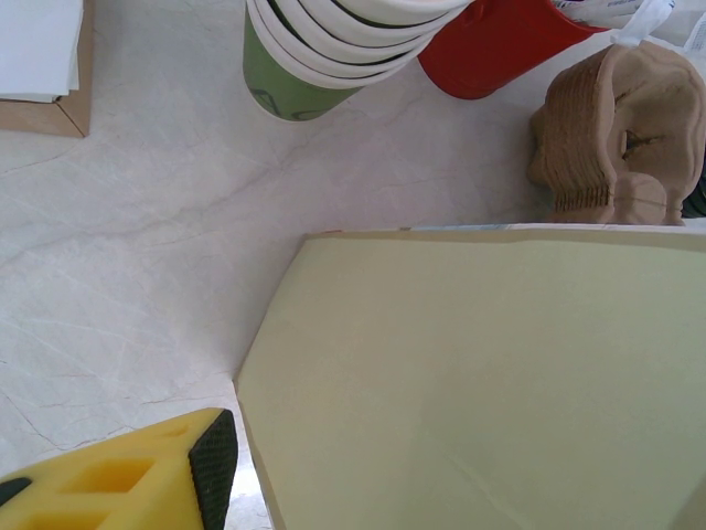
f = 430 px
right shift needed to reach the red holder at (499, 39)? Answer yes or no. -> Yes
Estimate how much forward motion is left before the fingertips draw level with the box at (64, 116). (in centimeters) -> 15.9 centimeters
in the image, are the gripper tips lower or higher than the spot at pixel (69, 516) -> Higher
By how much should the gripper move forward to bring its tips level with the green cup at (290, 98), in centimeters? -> 18.4 centimeters
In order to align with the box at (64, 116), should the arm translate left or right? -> Left
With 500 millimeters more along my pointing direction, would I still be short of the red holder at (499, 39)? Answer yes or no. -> No
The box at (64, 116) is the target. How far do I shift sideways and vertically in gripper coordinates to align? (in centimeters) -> 14.2 centimeters to the left and 4.6 centimeters up
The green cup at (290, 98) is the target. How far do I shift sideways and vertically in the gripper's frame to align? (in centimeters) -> 3.1 centimeters to the left and 5.1 centimeters up
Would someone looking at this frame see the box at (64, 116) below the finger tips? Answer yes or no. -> No
